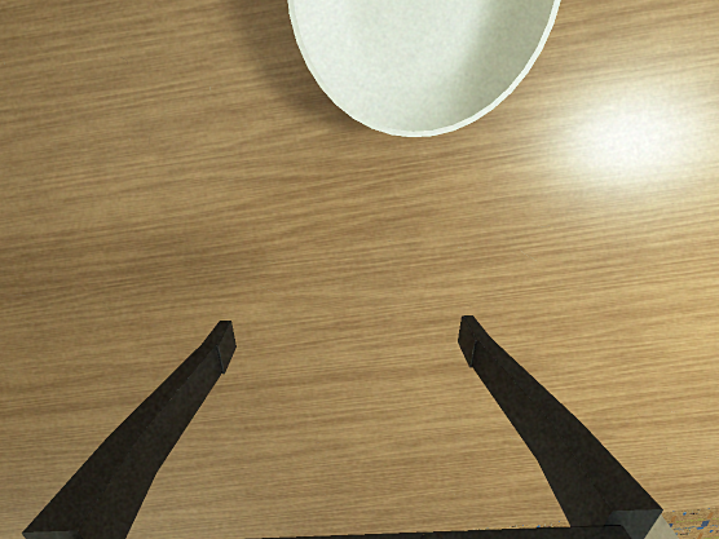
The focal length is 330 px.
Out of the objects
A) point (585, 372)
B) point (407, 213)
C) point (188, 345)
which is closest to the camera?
point (407, 213)

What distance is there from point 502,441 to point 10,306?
44.5 centimetres

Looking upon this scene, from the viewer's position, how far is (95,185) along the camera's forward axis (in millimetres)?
220

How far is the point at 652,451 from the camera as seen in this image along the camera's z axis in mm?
350

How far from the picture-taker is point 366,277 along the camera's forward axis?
0.255 meters

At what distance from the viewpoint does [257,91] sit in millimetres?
197

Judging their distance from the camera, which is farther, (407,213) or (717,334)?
(717,334)

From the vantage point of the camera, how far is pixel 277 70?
19.3cm

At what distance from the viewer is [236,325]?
0.893 feet

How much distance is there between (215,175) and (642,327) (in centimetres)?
35.3

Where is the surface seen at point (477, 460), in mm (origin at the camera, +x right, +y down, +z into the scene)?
(121, 195, 352)

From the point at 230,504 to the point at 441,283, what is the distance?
1.126 ft

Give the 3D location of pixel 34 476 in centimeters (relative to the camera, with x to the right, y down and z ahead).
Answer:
(-33.7, 21.3, 35.0)

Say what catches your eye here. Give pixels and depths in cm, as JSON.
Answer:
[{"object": "bowl", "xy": [422, 27], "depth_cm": 18.2}]

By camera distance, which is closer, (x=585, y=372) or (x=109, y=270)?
(x=109, y=270)

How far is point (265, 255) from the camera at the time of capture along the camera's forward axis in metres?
0.245

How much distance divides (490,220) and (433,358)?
0.127m

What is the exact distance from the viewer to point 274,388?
11.93 inches
